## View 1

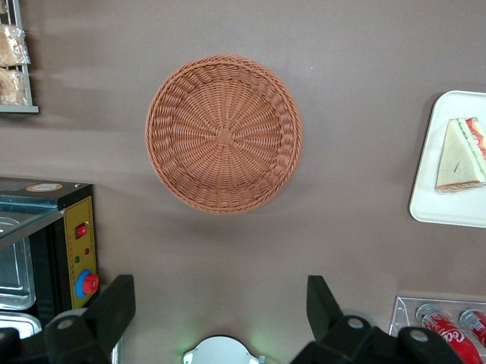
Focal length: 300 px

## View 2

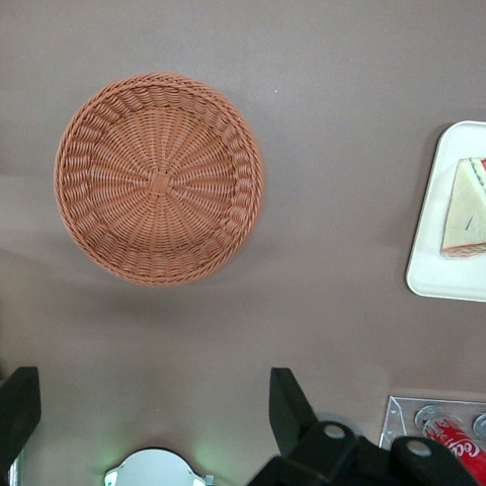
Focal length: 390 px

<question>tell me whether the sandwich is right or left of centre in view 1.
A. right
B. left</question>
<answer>A. right</answer>
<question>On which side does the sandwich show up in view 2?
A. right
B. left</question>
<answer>A. right</answer>
